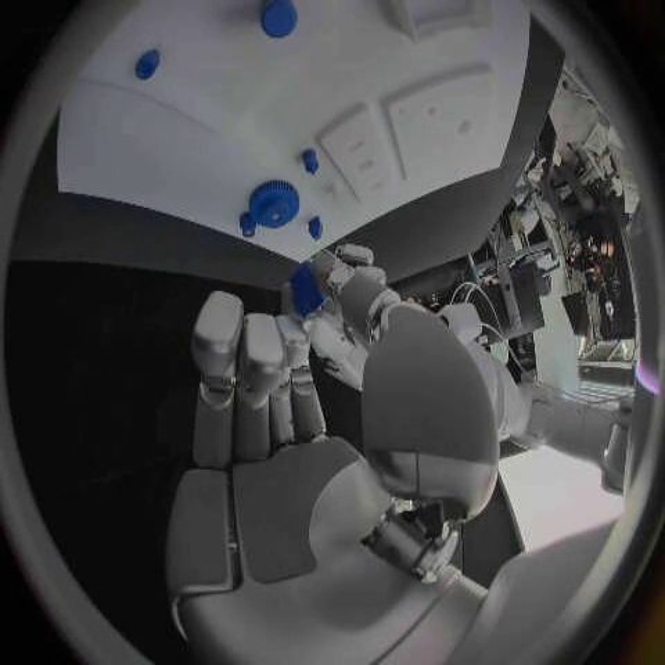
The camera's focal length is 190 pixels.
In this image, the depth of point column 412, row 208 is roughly 27.1cm.
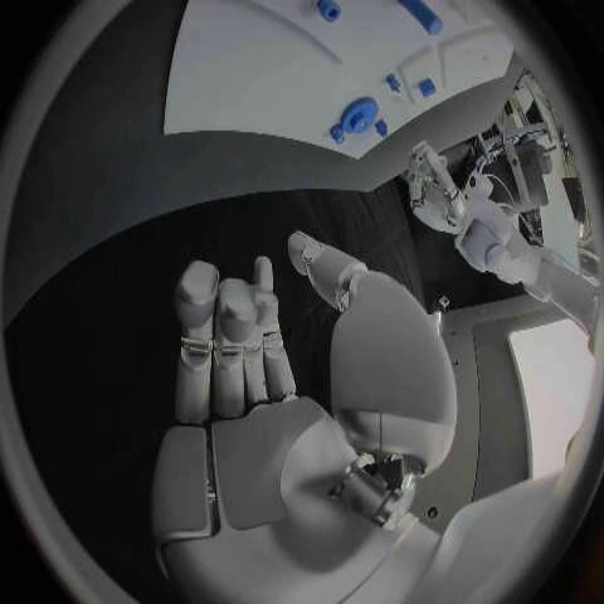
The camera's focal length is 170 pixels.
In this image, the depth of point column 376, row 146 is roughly 31.7cm.
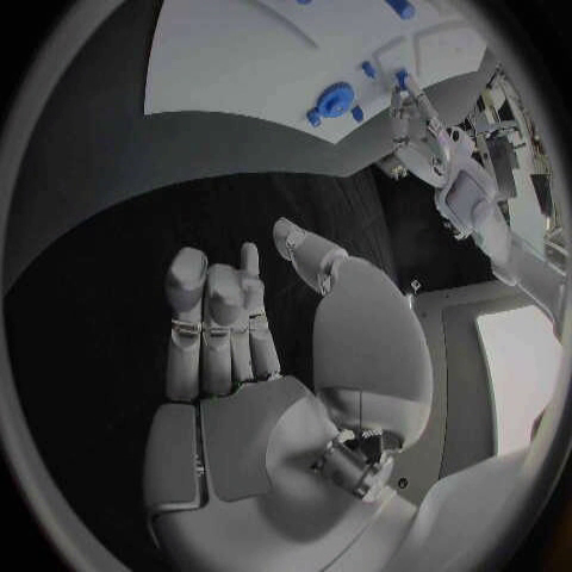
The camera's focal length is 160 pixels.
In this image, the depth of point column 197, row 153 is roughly 19.0cm.
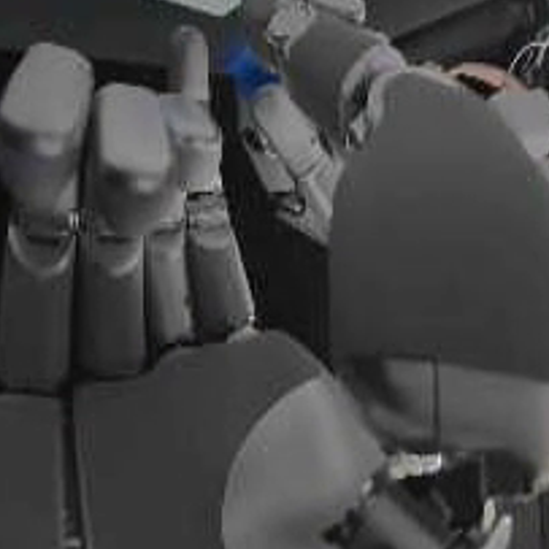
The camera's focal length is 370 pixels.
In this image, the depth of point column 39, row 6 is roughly 21.8cm.
